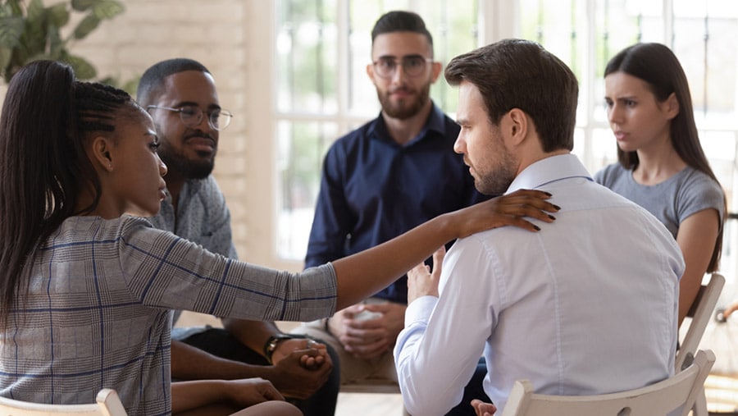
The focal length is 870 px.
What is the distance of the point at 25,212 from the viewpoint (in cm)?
145

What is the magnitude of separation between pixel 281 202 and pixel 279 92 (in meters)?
0.51

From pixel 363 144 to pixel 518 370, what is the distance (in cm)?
160

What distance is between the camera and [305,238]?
4.10 metres

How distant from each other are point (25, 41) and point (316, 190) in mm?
1428

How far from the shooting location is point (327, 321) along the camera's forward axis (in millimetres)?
2656

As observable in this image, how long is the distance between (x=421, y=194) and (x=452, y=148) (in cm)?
18

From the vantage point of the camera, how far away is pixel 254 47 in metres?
3.92

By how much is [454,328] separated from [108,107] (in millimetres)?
705

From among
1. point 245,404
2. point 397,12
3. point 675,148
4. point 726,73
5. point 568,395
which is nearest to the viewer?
point 568,395

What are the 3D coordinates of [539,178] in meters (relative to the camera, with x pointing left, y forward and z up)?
(-0.29, 1.51, 0.05)

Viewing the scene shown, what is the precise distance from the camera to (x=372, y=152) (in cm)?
291

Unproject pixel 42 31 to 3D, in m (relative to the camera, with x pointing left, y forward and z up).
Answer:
(1.22, 3.27, 0.66)

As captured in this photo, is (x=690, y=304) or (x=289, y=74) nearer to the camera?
(x=690, y=304)

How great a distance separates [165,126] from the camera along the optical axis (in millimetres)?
2225

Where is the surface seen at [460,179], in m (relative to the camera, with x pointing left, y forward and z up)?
(-0.29, 2.78, 0.09)

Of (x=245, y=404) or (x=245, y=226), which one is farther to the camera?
(x=245, y=226)

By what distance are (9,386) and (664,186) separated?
5.58 feet

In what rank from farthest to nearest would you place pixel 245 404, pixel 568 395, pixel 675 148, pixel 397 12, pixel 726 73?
pixel 726 73 > pixel 397 12 > pixel 675 148 > pixel 245 404 > pixel 568 395

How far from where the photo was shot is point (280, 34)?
3.97 metres

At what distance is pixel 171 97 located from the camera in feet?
7.32

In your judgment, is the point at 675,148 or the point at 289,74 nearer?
the point at 675,148

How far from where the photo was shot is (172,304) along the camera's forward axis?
145 centimetres
